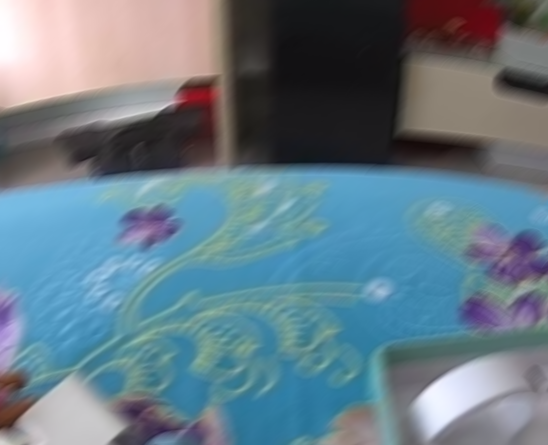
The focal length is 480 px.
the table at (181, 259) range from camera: 11.6 inches
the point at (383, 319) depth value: 10.1 inches
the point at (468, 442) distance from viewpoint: 6.9 inches
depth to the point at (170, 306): 10.4 inches
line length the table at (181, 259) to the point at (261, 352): 3.5 inches
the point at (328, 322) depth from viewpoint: 10.0 inches
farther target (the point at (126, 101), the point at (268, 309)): the point at (126, 101)
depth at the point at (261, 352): 9.4 inches
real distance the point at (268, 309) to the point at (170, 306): 2.2 inches
